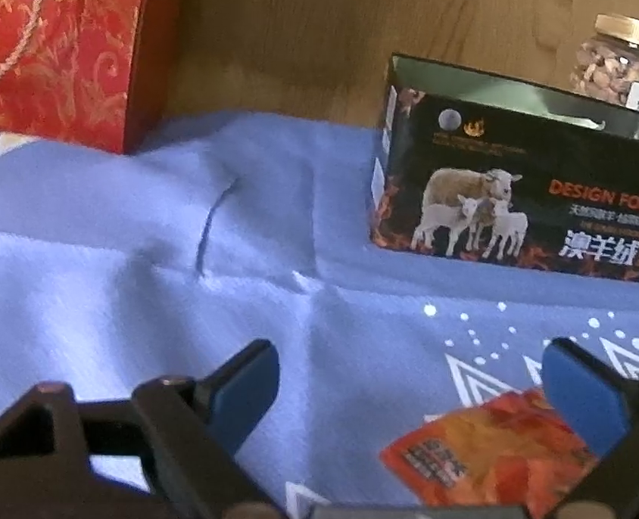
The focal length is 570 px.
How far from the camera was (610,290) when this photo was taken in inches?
11.07

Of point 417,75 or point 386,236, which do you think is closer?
point 386,236

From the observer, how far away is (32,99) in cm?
31.6

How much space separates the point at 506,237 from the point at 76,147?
255 millimetres

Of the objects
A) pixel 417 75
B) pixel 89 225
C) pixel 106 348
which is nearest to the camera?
pixel 106 348

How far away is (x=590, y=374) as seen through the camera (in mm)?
109

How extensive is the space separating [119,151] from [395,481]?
266mm

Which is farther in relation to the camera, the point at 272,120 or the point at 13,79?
the point at 272,120

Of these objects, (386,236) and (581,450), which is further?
(386,236)

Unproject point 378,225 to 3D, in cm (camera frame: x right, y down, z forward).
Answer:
(3.0, -1.8, 28.7)

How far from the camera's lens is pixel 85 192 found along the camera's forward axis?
27.9cm

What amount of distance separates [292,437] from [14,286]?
128 millimetres

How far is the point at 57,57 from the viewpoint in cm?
30.5

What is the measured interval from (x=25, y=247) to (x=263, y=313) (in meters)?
0.11

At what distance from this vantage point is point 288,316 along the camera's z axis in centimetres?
22.3

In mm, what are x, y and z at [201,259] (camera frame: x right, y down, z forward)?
(-53, 1, 248)

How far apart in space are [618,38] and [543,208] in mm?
216

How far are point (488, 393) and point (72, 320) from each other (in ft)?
0.52

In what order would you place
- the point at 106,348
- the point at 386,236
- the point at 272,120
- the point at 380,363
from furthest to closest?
the point at 272,120 > the point at 386,236 > the point at 380,363 > the point at 106,348

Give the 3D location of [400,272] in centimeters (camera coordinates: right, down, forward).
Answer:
(3.9, 0.6, 26.9)

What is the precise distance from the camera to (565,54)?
1.456 feet

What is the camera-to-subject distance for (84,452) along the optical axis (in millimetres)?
73

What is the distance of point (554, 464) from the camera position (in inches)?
6.31
